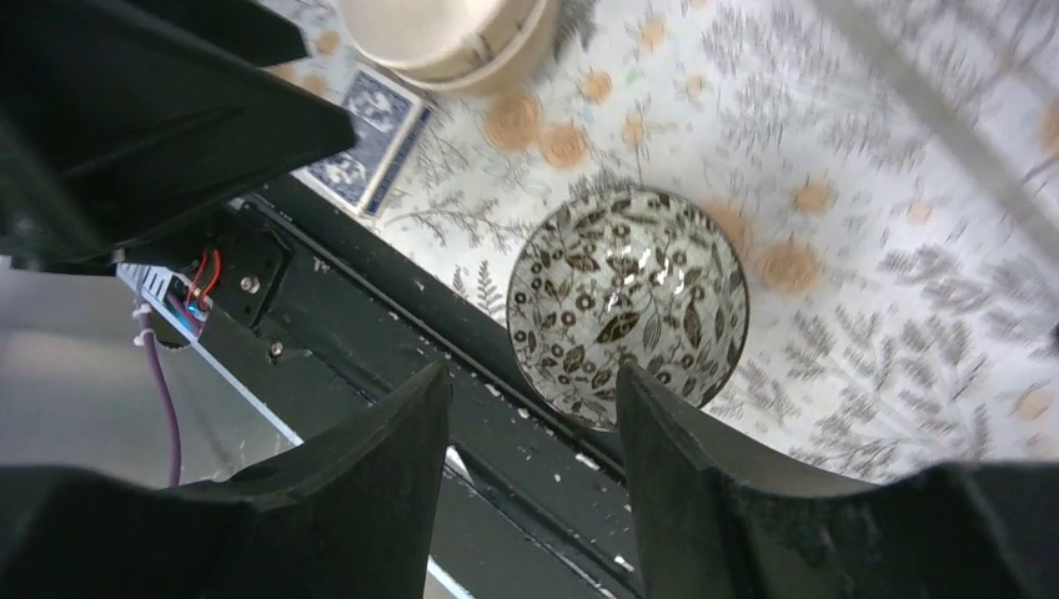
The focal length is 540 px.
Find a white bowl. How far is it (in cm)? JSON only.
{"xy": [428, 38], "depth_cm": 27.1}
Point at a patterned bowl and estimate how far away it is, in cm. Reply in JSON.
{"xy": [627, 292], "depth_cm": 30.4}
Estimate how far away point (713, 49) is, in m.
0.299
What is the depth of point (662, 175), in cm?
30.7
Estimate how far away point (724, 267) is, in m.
0.250
